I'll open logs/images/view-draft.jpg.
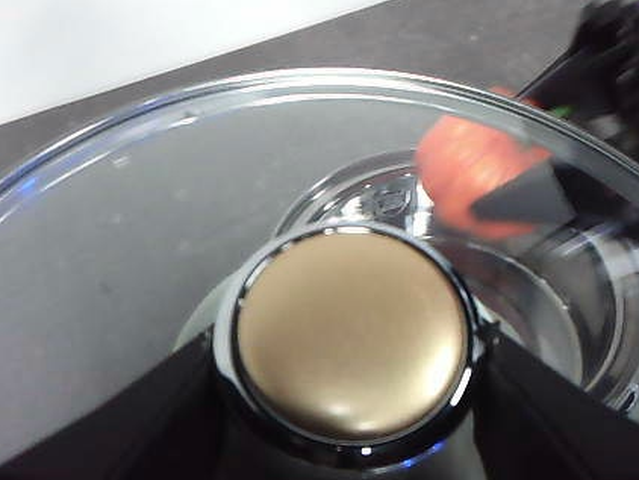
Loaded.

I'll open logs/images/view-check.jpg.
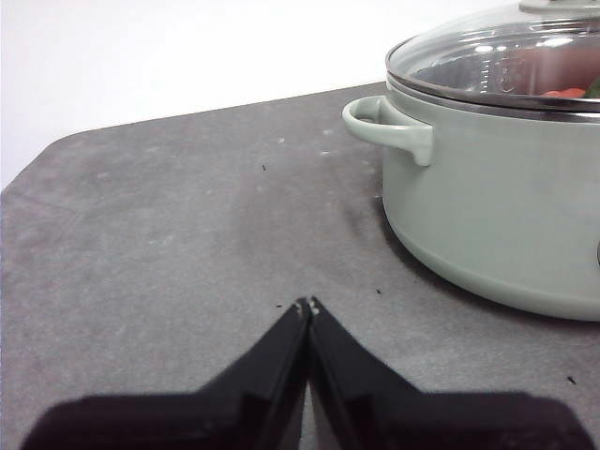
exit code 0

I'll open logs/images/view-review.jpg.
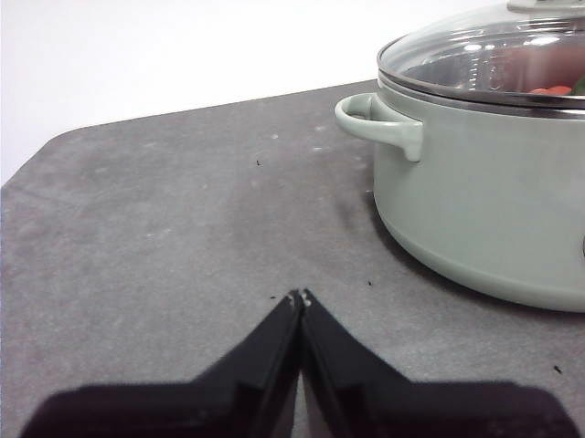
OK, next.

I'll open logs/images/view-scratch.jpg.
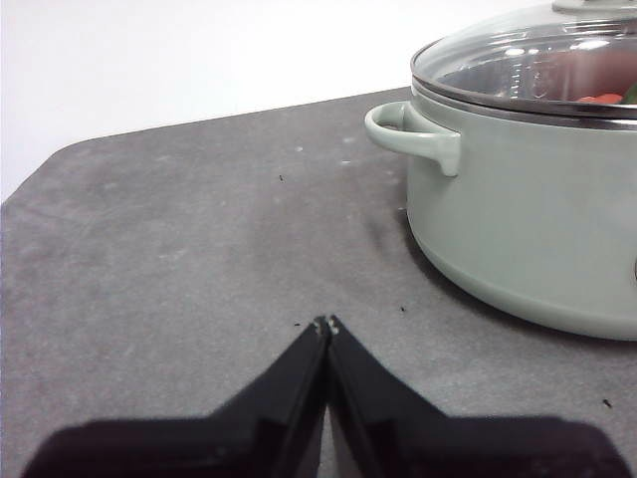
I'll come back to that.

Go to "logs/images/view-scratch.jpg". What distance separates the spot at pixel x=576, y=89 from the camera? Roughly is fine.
Depth: 352 mm.

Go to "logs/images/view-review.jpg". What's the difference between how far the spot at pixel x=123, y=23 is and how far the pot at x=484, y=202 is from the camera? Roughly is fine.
By about 452 mm.

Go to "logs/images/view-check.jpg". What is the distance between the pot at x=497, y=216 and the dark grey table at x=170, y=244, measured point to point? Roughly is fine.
286 mm

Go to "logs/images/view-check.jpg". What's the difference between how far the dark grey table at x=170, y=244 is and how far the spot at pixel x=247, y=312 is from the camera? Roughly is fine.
The dark grey table at x=170, y=244 is 91 mm farther back.

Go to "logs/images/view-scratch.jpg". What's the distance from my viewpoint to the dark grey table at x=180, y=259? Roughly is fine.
I'd estimate 398 mm.

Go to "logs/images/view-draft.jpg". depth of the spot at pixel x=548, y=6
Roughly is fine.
873 mm.

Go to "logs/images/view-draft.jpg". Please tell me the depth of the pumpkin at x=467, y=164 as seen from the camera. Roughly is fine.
It's roughly 214 mm from the lens.

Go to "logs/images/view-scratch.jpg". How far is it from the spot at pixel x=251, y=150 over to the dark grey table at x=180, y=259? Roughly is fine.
It comes to 251 mm.

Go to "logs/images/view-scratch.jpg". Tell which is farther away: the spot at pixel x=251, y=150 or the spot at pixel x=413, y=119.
The spot at pixel x=251, y=150 is the farther one.

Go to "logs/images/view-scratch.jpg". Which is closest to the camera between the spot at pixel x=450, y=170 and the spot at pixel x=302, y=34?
The closer one is the spot at pixel x=450, y=170.

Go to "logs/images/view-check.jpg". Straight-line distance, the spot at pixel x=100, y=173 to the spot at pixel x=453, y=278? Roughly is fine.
The distance is about 484 mm.

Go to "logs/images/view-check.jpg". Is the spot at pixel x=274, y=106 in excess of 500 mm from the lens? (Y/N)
Y

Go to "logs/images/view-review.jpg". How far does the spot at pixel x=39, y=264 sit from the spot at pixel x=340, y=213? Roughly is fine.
285 mm

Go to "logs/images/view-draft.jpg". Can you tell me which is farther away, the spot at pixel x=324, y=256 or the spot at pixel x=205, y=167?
That's the spot at pixel x=205, y=167.

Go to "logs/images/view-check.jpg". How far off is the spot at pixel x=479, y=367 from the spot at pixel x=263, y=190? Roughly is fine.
roughly 291 mm

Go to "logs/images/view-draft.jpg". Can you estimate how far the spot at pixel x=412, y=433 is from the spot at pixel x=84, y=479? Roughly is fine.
I'd say 43 mm.

